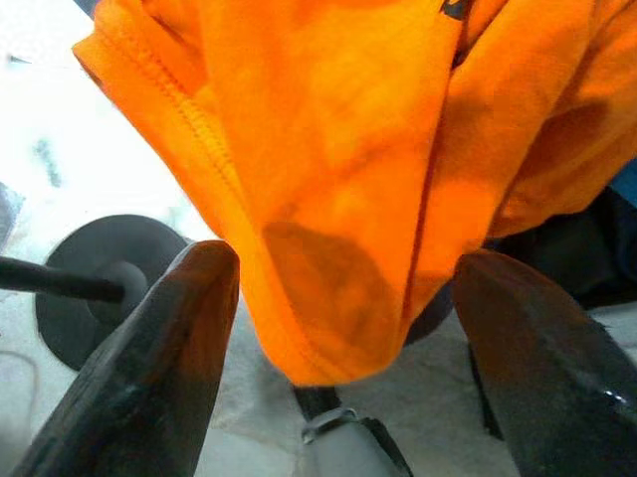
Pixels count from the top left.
Measure point (176, 214) to point (142, 262), straight line. (in meters) Just the number.
0.099

Is point (452, 162) nearer to the camera than point (142, 262), or the other way round?
point (452, 162)

Is point (376, 146) or point (340, 349) the nearer one?
point (376, 146)

Need depth of point (512, 328) from the camera. (in meters) Just the number.
0.074

How far away does point (30, 170) sit from the point where this was shot? (in meters) Just the number.
0.701

Depth of point (176, 214) from the viewer? (in meters) Just the number.
0.696

